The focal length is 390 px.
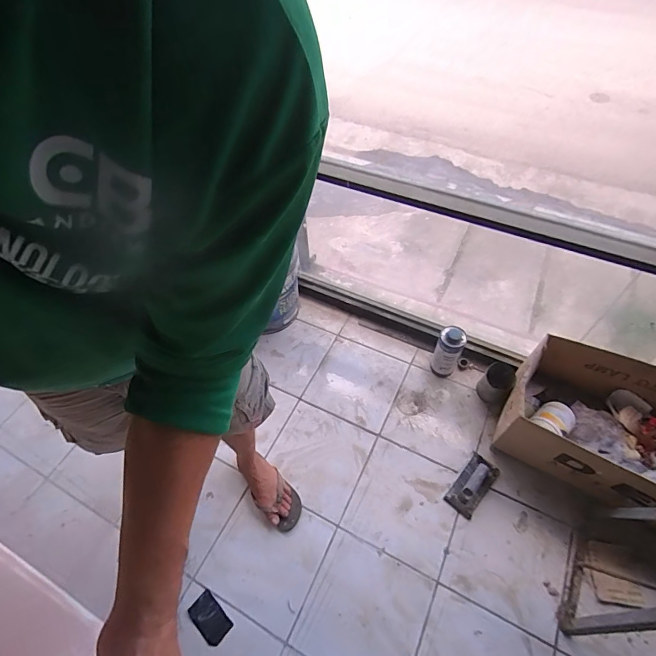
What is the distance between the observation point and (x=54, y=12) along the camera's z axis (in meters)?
0.134

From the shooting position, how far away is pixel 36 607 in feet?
2.050

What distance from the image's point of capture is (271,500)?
1.154 m

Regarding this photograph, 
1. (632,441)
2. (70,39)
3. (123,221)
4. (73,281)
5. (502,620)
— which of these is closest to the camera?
(70,39)

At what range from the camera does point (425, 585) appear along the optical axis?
3.449 ft

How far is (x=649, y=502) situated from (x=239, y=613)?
3.514ft

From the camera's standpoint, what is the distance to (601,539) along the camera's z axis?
106.8 cm

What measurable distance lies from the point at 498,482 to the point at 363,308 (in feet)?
2.597

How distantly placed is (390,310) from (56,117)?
1.478 metres

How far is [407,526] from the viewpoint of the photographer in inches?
44.72

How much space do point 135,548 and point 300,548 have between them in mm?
892

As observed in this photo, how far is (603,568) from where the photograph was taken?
1.035m

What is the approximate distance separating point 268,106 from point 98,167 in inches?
3.31

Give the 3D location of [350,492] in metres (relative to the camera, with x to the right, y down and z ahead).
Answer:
(0.071, 0.509, 1.203)

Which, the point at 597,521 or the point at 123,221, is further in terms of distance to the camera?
the point at 597,521

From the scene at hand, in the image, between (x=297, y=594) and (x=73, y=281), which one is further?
(x=297, y=594)

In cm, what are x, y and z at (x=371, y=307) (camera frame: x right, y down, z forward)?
(17.7, -8.6, 159.1)

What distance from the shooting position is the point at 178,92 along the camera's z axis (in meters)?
0.161

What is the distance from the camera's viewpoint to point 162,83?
0.516 feet

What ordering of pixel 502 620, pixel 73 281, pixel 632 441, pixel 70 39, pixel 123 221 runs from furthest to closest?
pixel 632 441
pixel 502 620
pixel 73 281
pixel 123 221
pixel 70 39

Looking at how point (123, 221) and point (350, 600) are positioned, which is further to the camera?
point (350, 600)

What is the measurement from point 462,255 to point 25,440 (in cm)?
247.9

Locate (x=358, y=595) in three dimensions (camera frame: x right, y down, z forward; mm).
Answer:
(80, 717, 1040)
